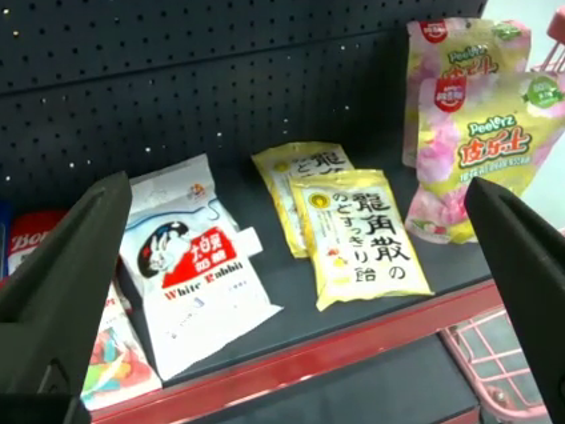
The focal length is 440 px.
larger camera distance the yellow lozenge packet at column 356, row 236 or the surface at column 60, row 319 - the yellow lozenge packet at column 356, row 236
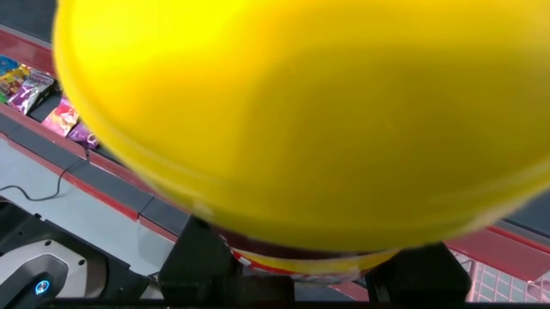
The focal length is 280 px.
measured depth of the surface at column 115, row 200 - 1148mm
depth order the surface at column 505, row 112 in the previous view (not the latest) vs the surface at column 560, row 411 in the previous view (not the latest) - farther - the surface at column 505, row 112 in the previous view (not the latest)
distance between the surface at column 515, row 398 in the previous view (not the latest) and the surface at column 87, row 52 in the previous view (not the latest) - 919mm
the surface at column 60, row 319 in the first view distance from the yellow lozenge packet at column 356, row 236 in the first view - 456mm
